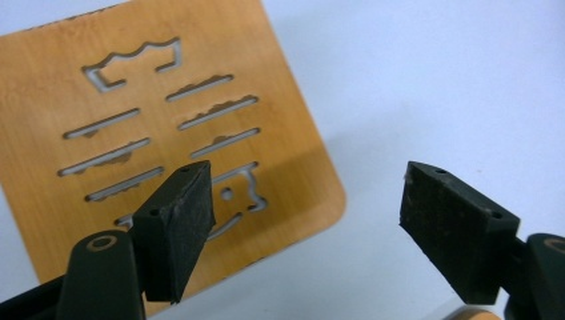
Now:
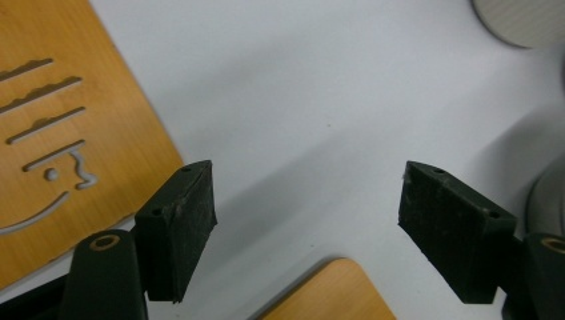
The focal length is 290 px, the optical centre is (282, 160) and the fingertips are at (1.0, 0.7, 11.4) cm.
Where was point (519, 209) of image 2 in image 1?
out of view
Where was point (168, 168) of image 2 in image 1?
[332, 200]
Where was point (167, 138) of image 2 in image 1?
[332, 170]
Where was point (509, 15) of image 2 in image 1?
out of view
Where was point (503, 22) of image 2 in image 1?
out of view
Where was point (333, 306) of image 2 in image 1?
out of view
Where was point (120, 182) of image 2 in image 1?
[288, 209]
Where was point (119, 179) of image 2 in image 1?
[287, 206]
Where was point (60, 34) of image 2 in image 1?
[241, 50]
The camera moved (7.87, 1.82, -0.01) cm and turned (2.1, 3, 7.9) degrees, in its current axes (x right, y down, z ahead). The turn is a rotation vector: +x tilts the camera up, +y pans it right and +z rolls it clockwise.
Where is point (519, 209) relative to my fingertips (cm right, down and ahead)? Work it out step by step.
In image 1: out of view, so can't triangulate
Depth ~ 19.4 cm
Right of the camera = (x - centre x) * depth / focal length = (519 - 282) * 19.4 / 290 = 15.9 cm
Down from the camera = (y - centre y) * depth / focal length = (209 - 160) * 19.4 / 290 = 3.3 cm
Offset = (right, down, depth) - fingertips = (15.9, 3.3, 19.4) - (1.0, 0.7, 11.4) = (14.9, 2.6, 8.0) cm
Would the fingertips close on that exact spot? no
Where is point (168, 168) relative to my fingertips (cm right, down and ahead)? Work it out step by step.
In image 1: (332, 200)
Lens distortion: small
Corrected for the turn = (332, 200) rotated by (-2.1, -3, -7.9) degrees = (322, 204)
Parallax in x = 322 - 168 = 154 px
Pixels from centre = 322 - 282 = 40 px
Depth = (focal length * move right - pixels from centre * move ahead) / parallax = (290 * 7.87 - 40 * (-0.01)) / 154 = (2282.3 - (-0.4)) / 154 = 2282.7 / 154 = 14.8 cm
Right of the camera = (x - centre x) * depth / focal length = (168 - 282) * 14.8 / 290 = -5.8 cm
Down from the camera = (y - centre y) * depth / focal length = (168 - 160) * 14.8 / 290 = 0.4 cm
Offset = (right, down, depth) - fingertips = (-5.8, 0.4, 14.8) - (1.0, 0.7, 11.4) = (-6.8, -0.3, 3.4) cm
Would the fingertips close on that exact spot? no
